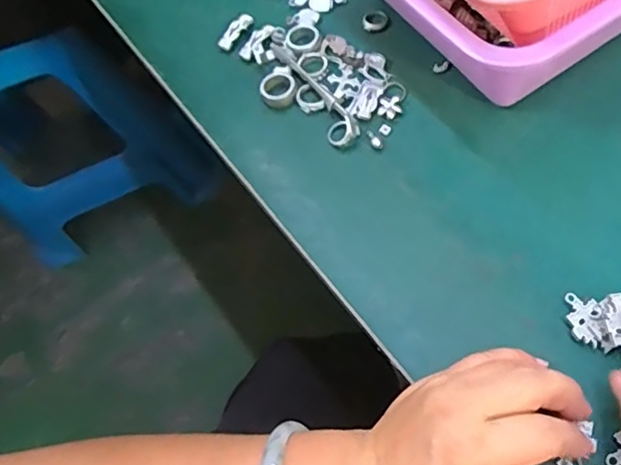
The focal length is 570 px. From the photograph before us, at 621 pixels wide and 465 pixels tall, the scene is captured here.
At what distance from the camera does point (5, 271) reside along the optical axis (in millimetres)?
1331

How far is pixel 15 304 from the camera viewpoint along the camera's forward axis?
1.26m

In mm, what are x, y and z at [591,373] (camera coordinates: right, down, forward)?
(157, 79, 290)

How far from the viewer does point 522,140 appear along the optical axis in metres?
0.37

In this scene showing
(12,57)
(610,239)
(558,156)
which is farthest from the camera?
(12,57)

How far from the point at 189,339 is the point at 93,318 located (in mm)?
198

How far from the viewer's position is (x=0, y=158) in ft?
4.55

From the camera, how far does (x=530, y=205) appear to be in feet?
1.15

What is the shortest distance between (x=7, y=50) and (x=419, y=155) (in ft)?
2.43

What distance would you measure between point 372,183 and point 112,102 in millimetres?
832

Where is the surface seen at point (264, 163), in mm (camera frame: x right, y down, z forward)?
(-27, -47, 407)

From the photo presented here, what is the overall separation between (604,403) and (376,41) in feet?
1.00

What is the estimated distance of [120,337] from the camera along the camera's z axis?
118.7 centimetres

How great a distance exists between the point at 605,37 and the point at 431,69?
5.09 inches

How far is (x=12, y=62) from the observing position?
36.56 inches

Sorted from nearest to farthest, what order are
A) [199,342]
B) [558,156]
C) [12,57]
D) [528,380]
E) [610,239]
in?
[528,380]
[610,239]
[558,156]
[12,57]
[199,342]

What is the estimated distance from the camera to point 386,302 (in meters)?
0.34

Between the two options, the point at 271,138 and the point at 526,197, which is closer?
the point at 526,197

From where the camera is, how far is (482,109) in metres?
0.39

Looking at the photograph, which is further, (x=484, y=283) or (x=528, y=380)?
(x=484, y=283)

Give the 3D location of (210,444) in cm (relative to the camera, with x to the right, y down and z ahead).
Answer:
(-4.8, 11.1, 31.4)

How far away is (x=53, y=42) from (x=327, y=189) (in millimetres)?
715

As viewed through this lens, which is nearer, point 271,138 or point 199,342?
point 271,138
